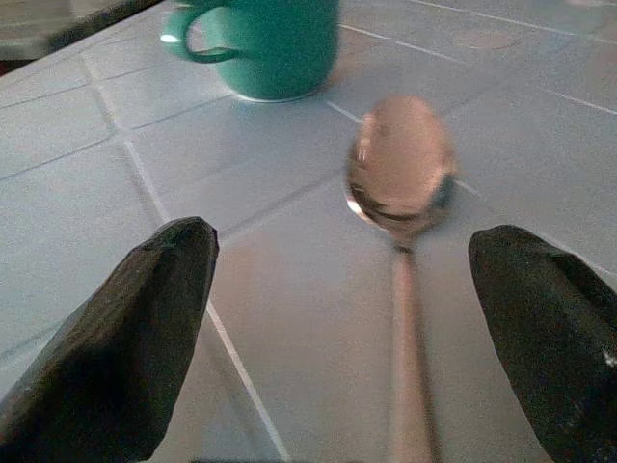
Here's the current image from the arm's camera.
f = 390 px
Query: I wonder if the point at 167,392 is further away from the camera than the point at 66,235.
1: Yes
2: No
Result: 2
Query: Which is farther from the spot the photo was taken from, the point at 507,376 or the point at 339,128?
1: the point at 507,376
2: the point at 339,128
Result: 2
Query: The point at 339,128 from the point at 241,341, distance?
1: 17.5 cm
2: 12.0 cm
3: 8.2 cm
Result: 2
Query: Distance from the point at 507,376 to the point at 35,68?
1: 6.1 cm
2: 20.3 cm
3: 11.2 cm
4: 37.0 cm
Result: 4
